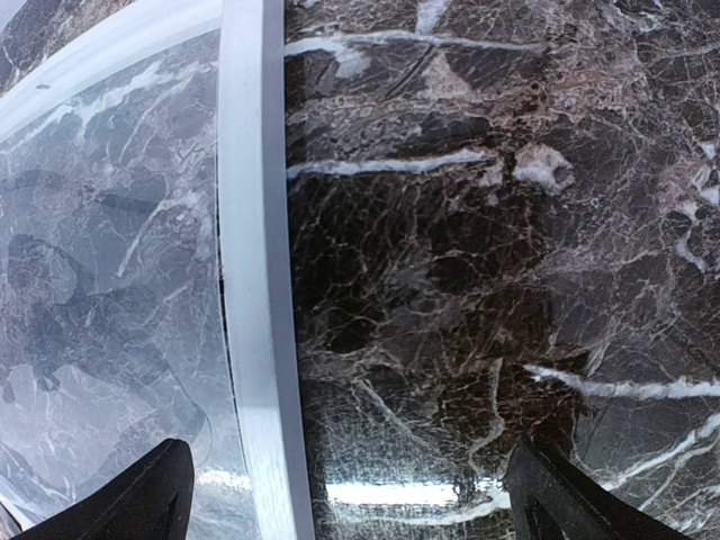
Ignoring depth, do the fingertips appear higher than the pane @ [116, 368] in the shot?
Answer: no
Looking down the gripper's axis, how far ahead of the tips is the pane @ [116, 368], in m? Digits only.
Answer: 0.053
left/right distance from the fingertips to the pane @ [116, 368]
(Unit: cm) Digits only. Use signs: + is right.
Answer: -10.6
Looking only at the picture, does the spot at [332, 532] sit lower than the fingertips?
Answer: yes
